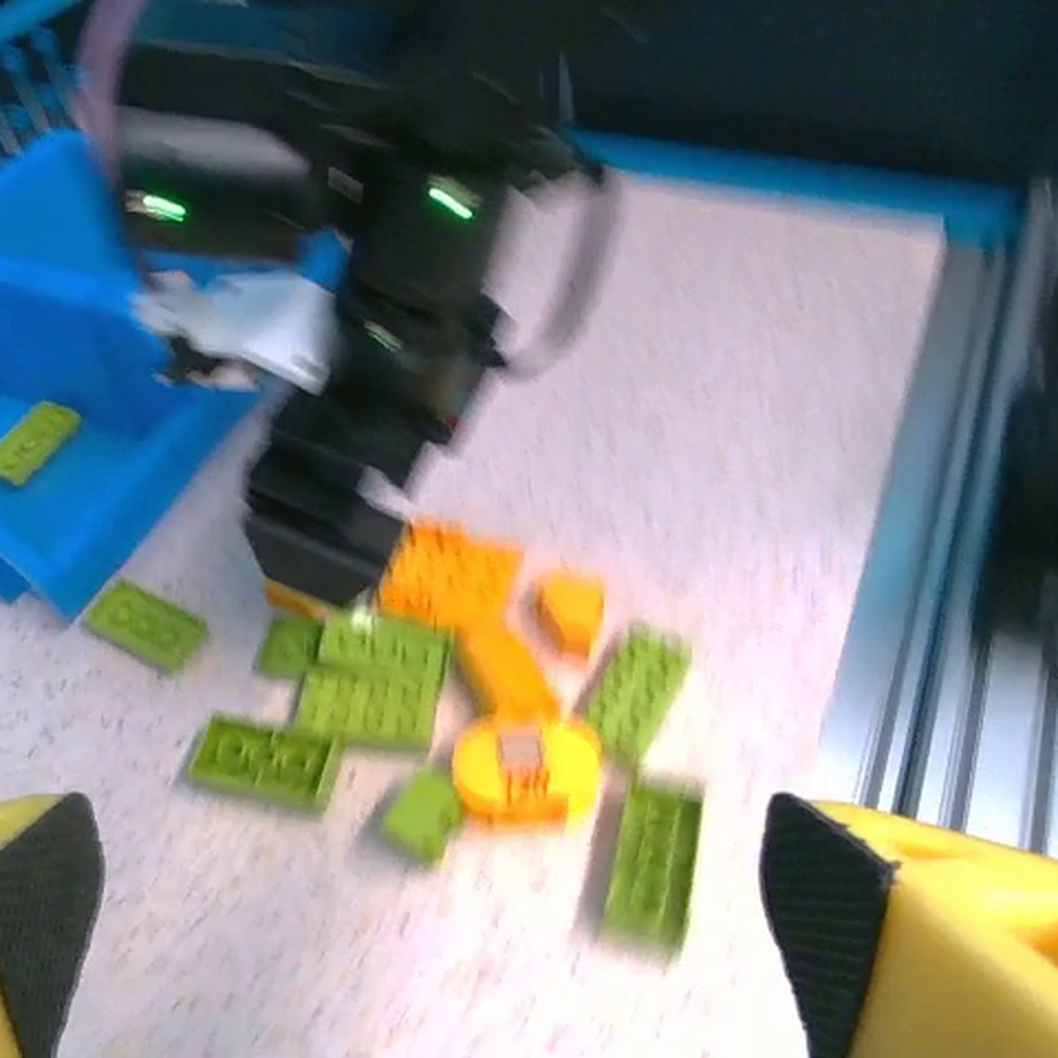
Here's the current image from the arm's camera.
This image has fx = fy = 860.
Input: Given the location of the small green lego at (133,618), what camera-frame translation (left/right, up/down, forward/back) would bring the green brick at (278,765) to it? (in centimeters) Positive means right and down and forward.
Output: -9.0, -6.0, 7.1
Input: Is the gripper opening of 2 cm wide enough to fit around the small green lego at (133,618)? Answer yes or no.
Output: no
